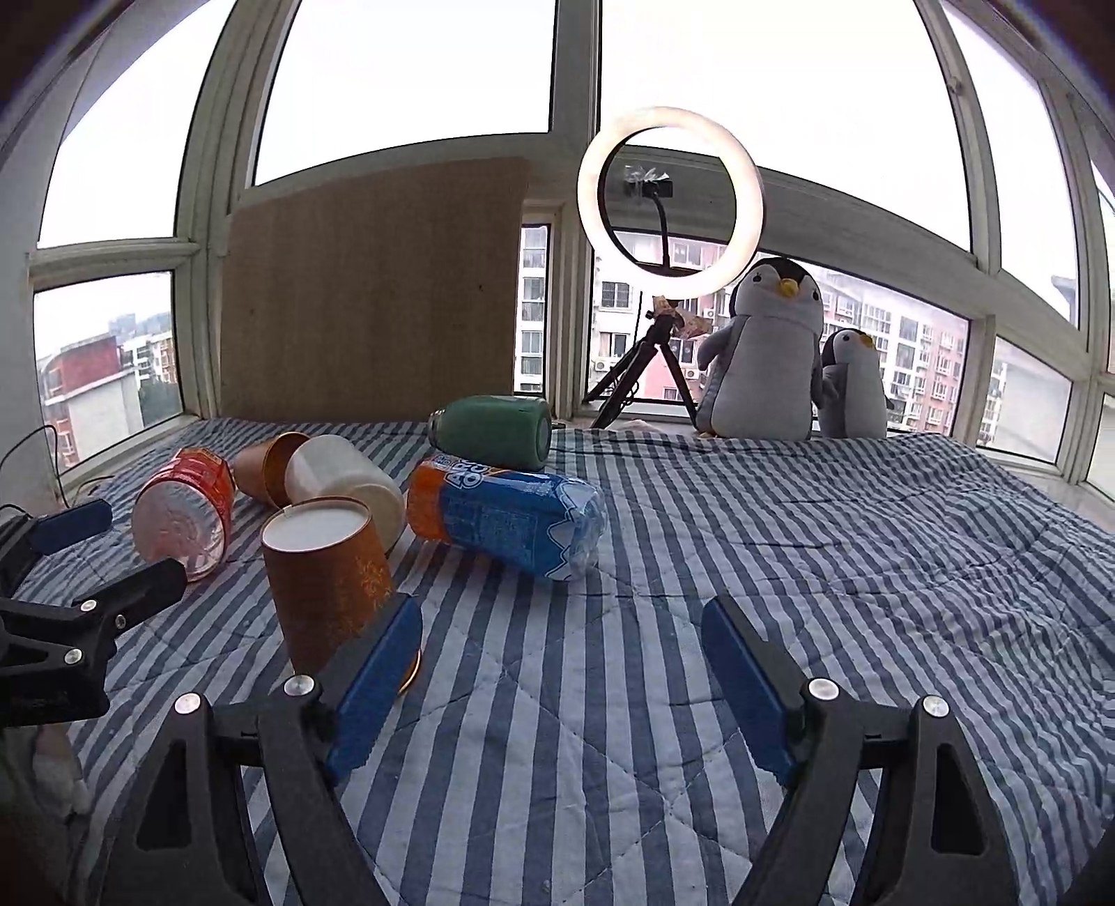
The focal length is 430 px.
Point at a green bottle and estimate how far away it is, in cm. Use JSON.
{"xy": [505, 432], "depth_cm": 41.9}
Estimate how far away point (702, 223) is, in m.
0.506
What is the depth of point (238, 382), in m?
0.587
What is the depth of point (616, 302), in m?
0.635
